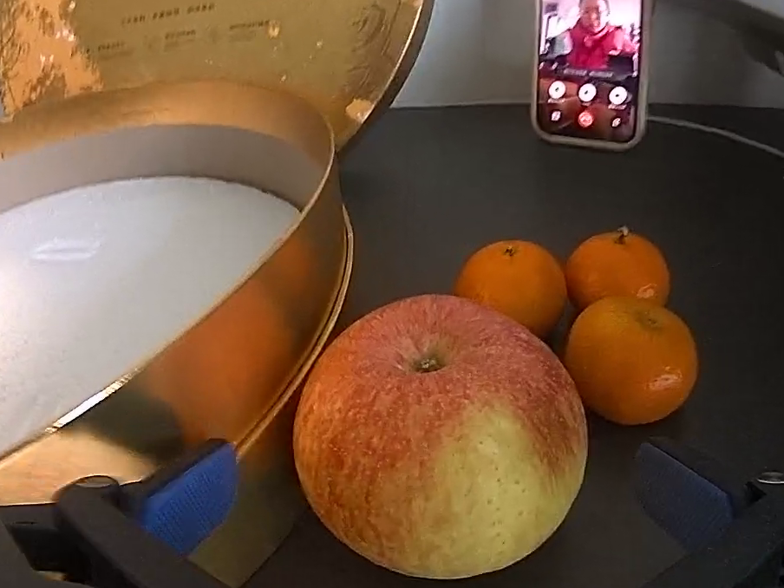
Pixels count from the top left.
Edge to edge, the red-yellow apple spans 7.7 cm.
